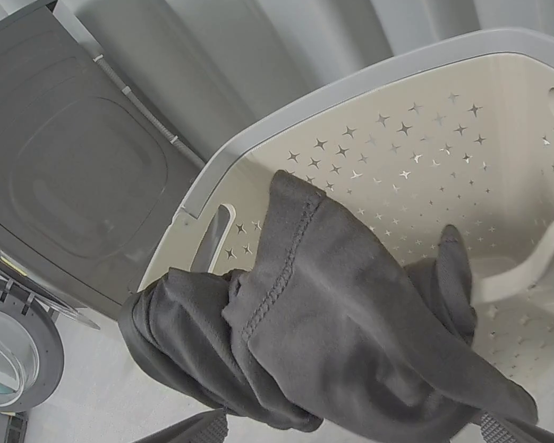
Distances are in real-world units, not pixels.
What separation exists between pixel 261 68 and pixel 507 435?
2.252 ft

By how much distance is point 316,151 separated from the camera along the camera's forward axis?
13.46 inches

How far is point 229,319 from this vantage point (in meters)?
0.14

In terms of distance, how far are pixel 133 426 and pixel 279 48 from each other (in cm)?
110.8

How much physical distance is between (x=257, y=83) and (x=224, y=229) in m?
0.41

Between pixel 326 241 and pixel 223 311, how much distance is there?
2.91 inches

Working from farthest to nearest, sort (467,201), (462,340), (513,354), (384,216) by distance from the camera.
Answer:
(384,216), (467,201), (513,354), (462,340)

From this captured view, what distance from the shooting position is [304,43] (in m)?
0.55

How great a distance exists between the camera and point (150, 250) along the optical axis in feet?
1.77

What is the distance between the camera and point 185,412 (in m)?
0.59

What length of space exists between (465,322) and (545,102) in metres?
0.22

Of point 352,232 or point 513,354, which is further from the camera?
point 513,354

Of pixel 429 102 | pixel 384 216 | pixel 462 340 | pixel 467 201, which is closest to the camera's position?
pixel 462 340

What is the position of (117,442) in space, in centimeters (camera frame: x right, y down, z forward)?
(-59.1, 68.9, 71.2)

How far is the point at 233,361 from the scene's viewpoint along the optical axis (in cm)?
13.8

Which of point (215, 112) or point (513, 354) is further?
point (215, 112)

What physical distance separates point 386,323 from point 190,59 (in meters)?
0.76

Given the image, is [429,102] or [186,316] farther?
[429,102]

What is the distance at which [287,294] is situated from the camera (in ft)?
0.37

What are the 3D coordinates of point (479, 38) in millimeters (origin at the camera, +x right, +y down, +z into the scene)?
(173, -184, 194)

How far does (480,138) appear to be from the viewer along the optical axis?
0.25 metres

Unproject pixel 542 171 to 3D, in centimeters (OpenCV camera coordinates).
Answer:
(25.9, -6.5, 19.9)

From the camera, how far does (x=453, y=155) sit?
0.28 m
